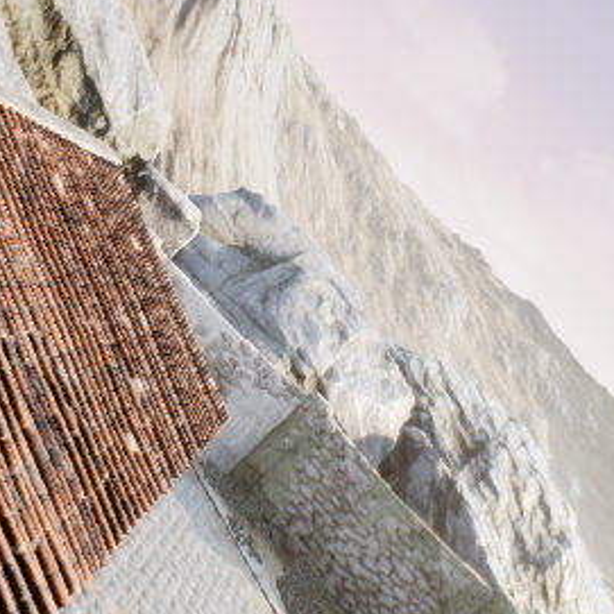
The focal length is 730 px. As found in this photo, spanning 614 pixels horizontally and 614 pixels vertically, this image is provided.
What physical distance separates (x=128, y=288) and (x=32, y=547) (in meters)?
4.38

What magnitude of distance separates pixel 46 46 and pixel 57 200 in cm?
1002

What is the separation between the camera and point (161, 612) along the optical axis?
11921 millimetres

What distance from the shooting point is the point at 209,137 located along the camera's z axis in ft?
137

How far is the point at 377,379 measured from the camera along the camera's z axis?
2222cm

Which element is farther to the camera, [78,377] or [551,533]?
[551,533]

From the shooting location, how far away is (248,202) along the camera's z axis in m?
23.8

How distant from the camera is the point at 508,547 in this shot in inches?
989

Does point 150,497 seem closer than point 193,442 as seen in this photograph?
Yes

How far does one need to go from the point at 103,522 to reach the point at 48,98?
12661 millimetres

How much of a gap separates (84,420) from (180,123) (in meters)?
35.0

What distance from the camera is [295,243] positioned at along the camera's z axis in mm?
24809

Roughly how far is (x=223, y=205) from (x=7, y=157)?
16.3 metres

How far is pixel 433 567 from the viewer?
59.8 feet

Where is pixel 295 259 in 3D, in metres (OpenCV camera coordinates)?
(-0.46, -1.68, 23.90)

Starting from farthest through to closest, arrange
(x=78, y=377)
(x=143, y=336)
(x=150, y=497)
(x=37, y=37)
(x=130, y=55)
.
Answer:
(x=130, y=55) → (x=37, y=37) → (x=143, y=336) → (x=150, y=497) → (x=78, y=377)

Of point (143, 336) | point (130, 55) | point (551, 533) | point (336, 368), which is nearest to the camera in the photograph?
point (143, 336)

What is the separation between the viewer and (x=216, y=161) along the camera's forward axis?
41.8 meters

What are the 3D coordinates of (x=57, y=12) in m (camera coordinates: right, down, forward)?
(-5.73, -6.76, 15.69)

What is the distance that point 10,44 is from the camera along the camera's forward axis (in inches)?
540

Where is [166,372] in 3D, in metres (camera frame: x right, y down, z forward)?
(-1.73, 0.75, 8.80)

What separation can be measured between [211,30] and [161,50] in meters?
5.62

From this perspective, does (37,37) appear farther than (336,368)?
No
